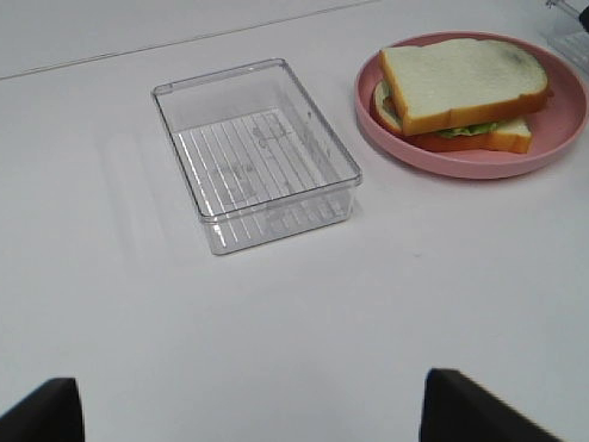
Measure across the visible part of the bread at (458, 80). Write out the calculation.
Physical size ≈ 13.5 cm
Edge pixels: (391, 92), (542, 67)
Apparent size = sqrt((542 - 391)^2 + (92 - 67)^2) = 153 px
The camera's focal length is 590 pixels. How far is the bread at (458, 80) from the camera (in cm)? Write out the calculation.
Depth = focal length * physical size / apparent size = 590 * 13.5 / 153 = 52.1 cm
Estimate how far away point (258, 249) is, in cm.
48.0
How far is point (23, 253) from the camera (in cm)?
49.0
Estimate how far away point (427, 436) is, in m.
0.117
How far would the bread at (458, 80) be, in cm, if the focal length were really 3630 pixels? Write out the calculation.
Depth = focal length * physical size / apparent size = 3630 * 13.5 / 153 = 320.3 cm
